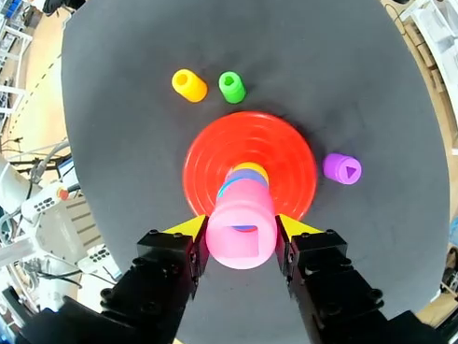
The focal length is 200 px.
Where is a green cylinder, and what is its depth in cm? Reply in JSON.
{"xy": [232, 87], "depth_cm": 20.6}
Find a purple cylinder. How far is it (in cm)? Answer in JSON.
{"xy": [341, 168], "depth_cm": 20.3}
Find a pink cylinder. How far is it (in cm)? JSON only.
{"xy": [242, 224], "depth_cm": 8.1}
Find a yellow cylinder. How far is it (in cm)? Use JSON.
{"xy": [187, 82], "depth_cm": 20.7}
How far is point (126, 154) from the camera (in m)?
0.266
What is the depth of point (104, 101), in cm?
26.9
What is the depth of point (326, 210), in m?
0.254
